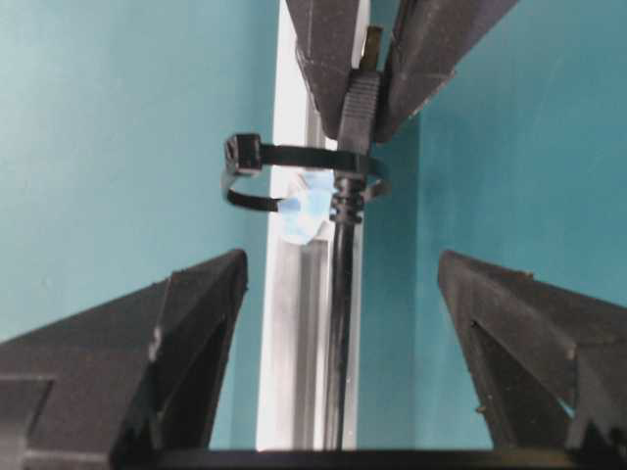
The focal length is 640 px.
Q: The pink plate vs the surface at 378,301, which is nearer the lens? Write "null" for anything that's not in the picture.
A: null
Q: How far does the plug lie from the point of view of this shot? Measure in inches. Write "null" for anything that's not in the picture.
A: Approximately 5.5 in
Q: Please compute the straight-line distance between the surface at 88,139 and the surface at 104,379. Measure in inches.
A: Approximately 6.8 in
